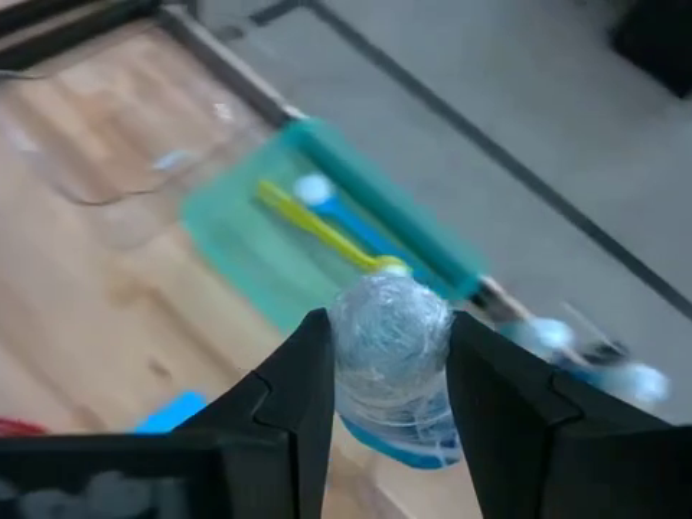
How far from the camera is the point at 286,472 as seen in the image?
5.8 centimetres

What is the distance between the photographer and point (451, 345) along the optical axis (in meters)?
0.096

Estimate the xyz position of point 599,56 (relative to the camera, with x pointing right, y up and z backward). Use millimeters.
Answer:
(1217, 974, -2205)

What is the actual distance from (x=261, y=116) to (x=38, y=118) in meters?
0.241

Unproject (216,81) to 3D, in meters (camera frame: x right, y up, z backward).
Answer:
(-0.160, 0.222, -0.582)

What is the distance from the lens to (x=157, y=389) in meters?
0.420

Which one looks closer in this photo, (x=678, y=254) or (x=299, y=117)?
(x=299, y=117)

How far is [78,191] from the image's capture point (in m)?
0.482

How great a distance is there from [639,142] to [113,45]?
2.131 metres

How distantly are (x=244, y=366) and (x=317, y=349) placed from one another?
382mm

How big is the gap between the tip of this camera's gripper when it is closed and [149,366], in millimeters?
378

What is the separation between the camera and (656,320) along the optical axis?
161.3 centimetres

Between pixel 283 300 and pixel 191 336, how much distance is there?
95 millimetres

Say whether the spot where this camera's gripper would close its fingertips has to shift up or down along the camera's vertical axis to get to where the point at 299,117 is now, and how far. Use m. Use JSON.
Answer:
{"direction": "up", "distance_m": 0.171}

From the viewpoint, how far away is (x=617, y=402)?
6.4 cm

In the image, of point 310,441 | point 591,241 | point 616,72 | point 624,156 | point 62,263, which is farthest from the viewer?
point 616,72

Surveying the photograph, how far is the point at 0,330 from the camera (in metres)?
0.412

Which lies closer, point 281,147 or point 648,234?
point 281,147

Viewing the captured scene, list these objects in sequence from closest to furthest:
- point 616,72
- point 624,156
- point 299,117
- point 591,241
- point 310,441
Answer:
point 310,441, point 299,117, point 591,241, point 624,156, point 616,72

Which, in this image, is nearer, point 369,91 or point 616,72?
point 369,91

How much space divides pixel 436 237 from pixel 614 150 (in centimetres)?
183.3

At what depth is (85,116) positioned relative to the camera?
522 millimetres

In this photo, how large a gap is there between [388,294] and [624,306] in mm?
1794

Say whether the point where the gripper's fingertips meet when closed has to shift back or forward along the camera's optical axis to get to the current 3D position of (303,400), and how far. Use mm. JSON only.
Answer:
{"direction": "back", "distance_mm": 42}

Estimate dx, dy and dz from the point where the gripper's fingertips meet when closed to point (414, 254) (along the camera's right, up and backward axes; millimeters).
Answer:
(65, 23, -420)

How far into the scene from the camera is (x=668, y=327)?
161.1 cm

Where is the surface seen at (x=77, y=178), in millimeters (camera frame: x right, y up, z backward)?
(-279, 85, -488)
